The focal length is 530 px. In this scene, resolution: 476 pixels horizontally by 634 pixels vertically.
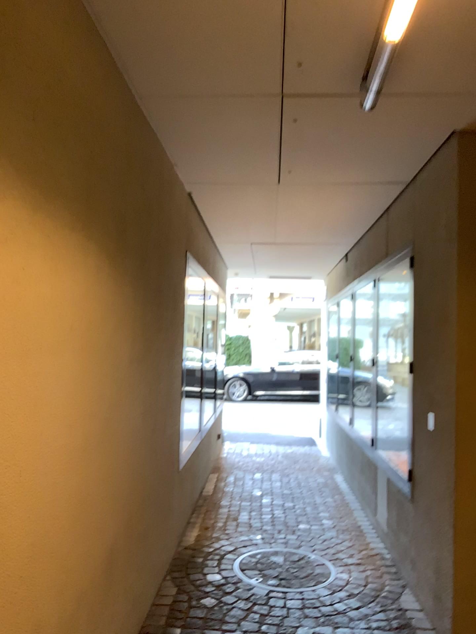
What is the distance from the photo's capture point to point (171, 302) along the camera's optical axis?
3.44 m

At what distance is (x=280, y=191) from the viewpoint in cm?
381

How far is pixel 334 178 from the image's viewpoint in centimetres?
348

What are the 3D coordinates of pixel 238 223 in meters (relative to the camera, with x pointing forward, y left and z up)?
(5.00, 0.01, 0.87)

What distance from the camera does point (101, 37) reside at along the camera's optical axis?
1.93 metres

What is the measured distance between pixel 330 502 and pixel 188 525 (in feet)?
4.63

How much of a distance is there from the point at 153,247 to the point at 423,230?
1.55m

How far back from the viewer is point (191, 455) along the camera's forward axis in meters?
4.64

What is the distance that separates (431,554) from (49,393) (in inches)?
91.9

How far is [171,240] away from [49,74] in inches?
73.7

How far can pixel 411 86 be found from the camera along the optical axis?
2227mm

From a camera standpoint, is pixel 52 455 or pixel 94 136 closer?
pixel 52 455

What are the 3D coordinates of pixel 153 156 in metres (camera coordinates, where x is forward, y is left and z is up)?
(2.82, 0.45, 0.84)

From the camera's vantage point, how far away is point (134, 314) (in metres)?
2.53

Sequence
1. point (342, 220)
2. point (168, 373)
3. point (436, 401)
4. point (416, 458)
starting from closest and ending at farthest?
1. point (436, 401)
2. point (416, 458)
3. point (168, 373)
4. point (342, 220)

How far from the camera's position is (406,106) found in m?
2.42

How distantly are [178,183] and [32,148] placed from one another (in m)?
2.24

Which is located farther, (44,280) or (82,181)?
(82,181)

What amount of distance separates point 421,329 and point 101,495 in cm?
196

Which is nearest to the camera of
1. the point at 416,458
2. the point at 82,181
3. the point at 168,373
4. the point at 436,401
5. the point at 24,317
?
the point at 24,317

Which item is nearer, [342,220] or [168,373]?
[168,373]

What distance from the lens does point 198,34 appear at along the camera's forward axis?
189cm

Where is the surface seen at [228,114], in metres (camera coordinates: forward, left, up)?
(2.54, 0.05, 0.96)
